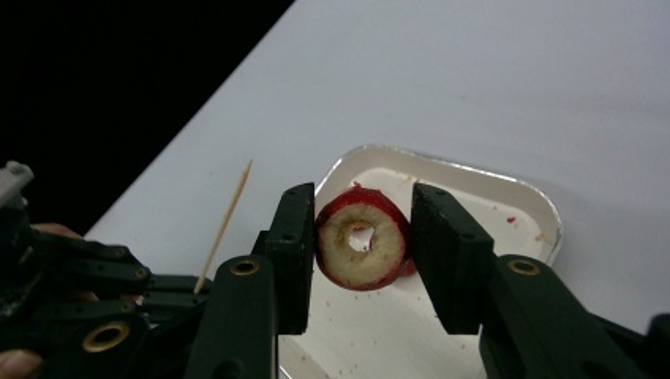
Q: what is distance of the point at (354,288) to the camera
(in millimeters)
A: ~85 millimeters
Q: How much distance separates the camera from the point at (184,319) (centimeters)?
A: ~6.5 centimeters
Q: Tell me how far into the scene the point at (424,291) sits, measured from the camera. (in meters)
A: ~0.185 meters
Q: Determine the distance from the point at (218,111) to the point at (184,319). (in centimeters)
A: ~45.0 centimeters
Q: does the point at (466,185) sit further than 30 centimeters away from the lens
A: no
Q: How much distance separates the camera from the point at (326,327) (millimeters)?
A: ~204 millimeters
